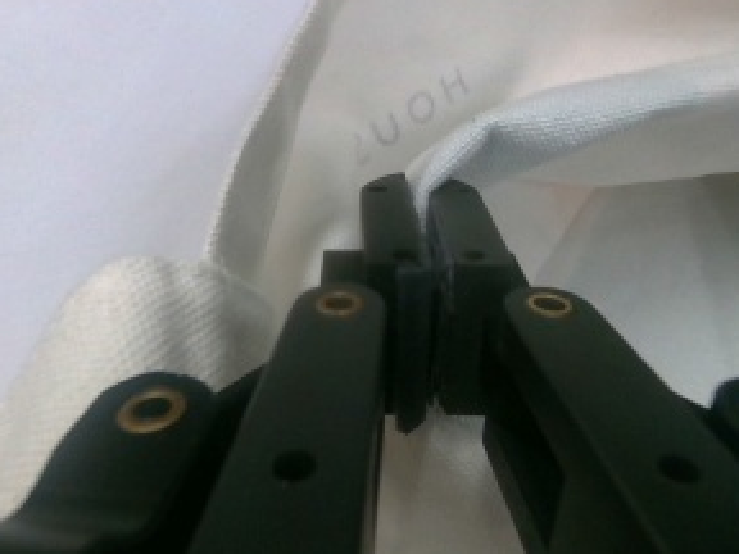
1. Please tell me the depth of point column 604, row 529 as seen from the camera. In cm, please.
5.5
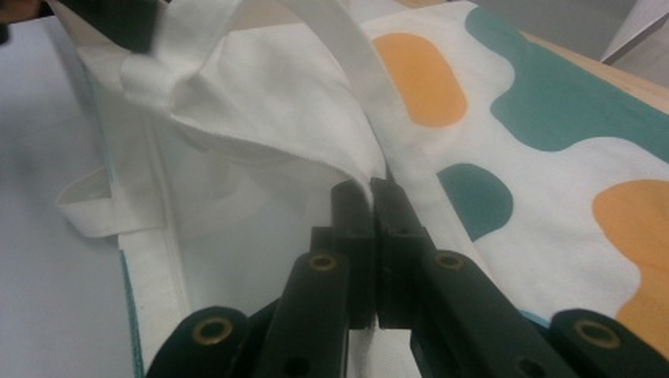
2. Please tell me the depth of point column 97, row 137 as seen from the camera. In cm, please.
29.2
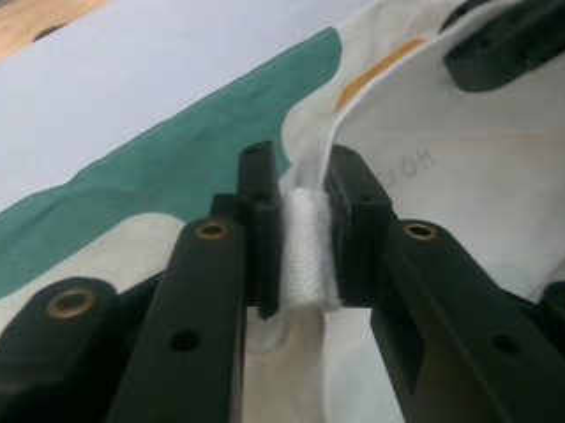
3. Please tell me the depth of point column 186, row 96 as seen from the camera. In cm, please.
26.9
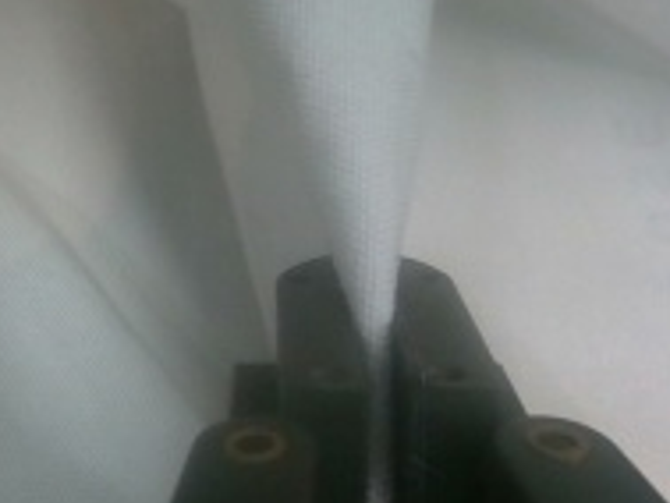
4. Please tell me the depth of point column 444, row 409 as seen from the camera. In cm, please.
7.6
